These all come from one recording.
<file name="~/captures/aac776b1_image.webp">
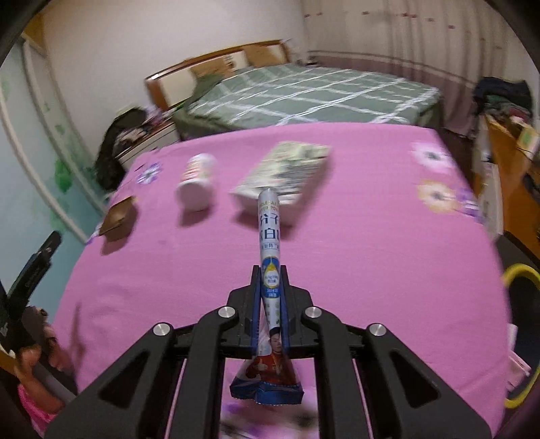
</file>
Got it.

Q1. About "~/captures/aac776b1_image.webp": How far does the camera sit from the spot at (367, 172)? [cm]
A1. 24.0

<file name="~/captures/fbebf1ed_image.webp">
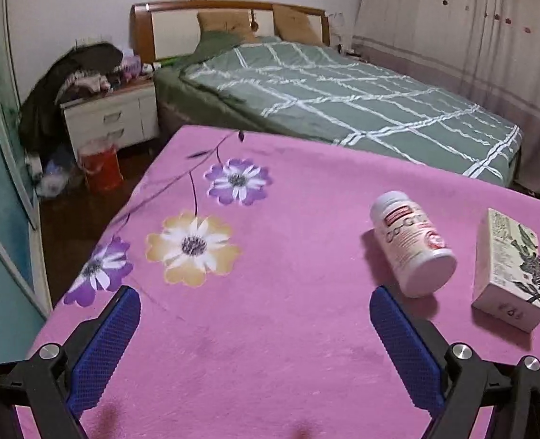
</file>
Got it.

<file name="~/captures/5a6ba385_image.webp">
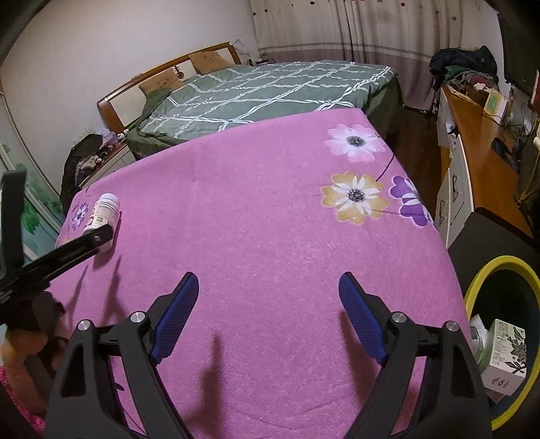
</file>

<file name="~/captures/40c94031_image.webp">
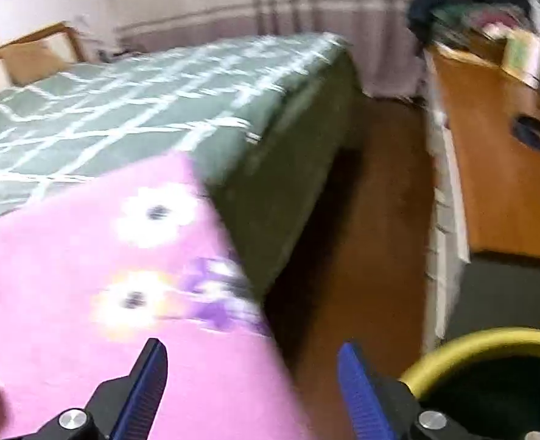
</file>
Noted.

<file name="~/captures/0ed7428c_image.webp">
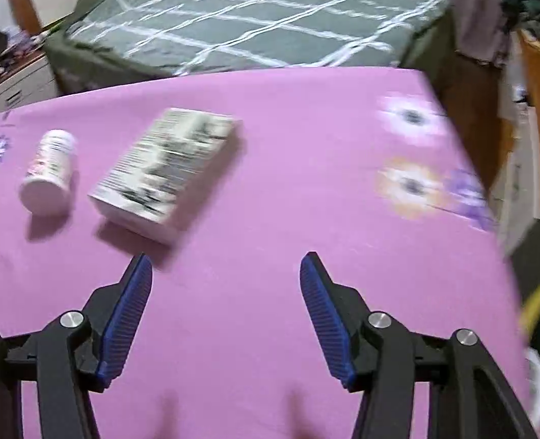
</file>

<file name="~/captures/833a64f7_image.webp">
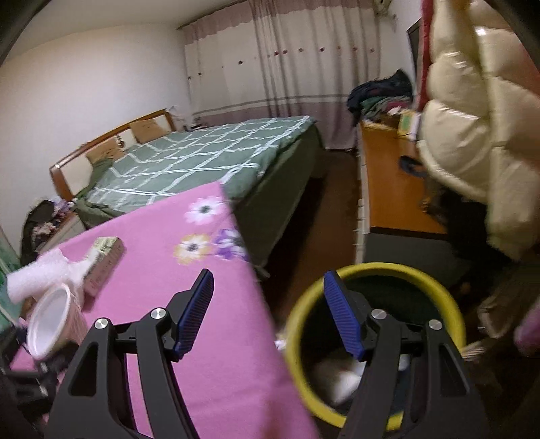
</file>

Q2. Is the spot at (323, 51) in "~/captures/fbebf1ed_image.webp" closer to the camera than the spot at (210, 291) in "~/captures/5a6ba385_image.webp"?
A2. No.

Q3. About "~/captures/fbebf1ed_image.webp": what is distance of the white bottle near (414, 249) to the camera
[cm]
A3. 18.4

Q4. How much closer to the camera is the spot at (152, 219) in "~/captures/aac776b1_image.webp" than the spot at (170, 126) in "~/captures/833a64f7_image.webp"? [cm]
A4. 235.4

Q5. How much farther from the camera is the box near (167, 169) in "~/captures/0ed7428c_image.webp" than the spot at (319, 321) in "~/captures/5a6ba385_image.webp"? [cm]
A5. 9.5

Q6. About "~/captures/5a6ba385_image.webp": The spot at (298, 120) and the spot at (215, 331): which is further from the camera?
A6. spot at (298, 120)

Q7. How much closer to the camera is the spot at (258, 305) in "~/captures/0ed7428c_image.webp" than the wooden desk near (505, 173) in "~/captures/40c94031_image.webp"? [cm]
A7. 44.6

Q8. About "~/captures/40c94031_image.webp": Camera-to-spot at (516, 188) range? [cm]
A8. 59.0

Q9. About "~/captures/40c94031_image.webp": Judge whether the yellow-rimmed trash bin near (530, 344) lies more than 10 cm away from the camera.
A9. Yes.

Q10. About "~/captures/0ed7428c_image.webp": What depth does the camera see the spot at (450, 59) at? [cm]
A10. 160.4

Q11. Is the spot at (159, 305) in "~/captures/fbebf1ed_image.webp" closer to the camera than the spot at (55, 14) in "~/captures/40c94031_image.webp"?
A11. Yes.

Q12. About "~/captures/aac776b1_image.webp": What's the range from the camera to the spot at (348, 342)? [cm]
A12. 5.9

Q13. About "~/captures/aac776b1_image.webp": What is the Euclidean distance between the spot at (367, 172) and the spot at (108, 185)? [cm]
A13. 203.7

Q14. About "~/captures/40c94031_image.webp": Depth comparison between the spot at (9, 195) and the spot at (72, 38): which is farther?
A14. spot at (72, 38)

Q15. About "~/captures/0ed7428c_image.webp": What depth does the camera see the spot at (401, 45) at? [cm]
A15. 81.0

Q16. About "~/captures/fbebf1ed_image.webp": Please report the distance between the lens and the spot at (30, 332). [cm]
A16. 56.7

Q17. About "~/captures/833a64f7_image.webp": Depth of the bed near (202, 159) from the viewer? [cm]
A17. 128.2

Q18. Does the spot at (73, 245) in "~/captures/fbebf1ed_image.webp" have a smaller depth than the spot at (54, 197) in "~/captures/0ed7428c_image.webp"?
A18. No.

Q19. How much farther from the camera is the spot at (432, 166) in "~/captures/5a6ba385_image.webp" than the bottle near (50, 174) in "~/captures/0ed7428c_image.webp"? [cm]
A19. 101.7

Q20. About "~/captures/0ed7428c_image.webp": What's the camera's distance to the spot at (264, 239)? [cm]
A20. 21.7

